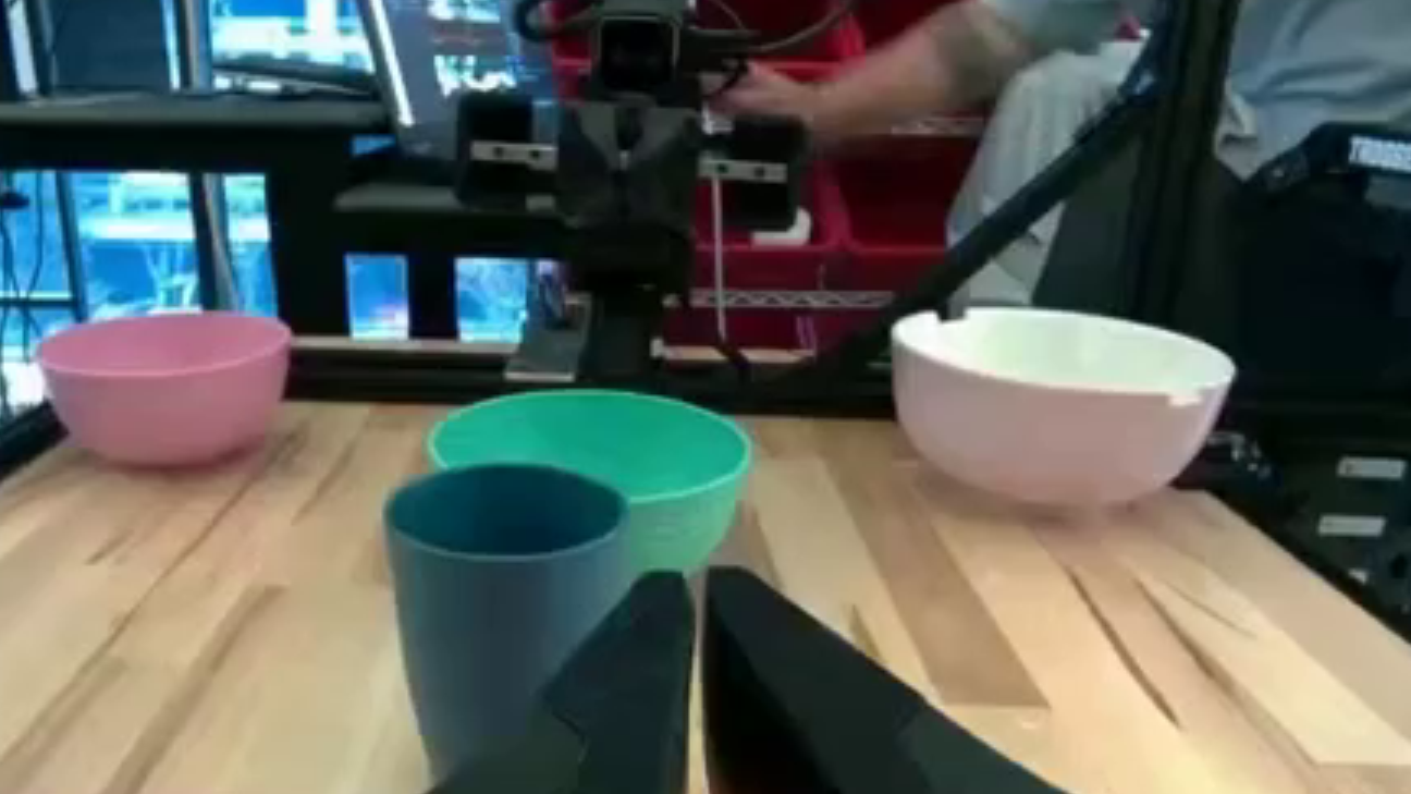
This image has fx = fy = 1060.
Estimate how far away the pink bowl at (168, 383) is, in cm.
58.0
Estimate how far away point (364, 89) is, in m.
1.245
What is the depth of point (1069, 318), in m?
0.667
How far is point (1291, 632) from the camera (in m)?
0.482
